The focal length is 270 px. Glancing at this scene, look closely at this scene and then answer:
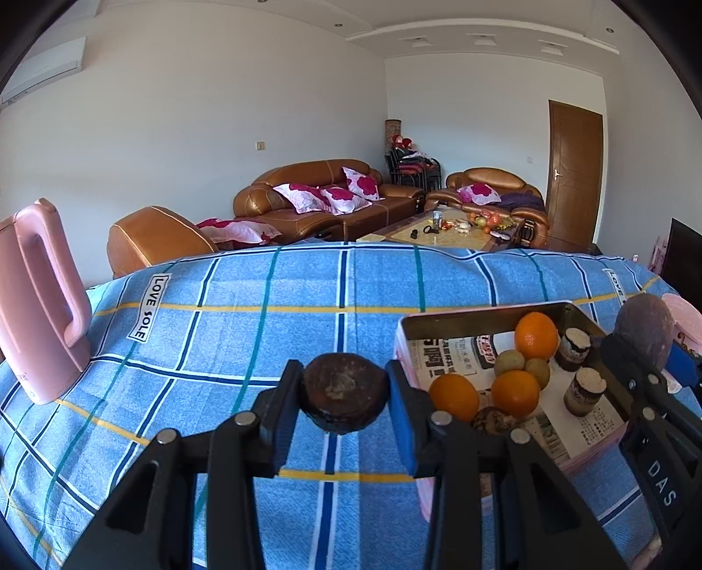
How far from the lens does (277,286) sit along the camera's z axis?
27.4cm

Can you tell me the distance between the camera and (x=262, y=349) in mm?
240

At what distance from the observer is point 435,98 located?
312.1 cm

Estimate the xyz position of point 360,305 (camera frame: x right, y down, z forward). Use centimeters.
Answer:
(1.7, 0.5, 26.0)

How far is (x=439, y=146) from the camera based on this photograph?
11.385 feet

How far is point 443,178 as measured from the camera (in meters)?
3.655

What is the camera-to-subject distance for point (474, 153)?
321.7 centimetres

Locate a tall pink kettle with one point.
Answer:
(37,303)

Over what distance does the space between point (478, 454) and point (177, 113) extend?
2549 millimetres

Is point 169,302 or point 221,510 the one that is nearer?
point 221,510

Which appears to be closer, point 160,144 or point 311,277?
point 311,277

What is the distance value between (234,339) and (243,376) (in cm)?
4.5

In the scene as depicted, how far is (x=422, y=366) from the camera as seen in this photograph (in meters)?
0.213

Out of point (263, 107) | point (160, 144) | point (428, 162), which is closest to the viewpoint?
point (160, 144)

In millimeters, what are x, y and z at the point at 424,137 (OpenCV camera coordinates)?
(1279, -2556, 3538)

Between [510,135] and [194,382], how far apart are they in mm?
4369

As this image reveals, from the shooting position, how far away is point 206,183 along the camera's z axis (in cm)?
196.4

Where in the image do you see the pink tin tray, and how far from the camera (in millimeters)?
[483, 314], 213 millimeters

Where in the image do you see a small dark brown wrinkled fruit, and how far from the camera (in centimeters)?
[345,395], 9.6 centimeters

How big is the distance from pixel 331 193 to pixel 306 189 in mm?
317
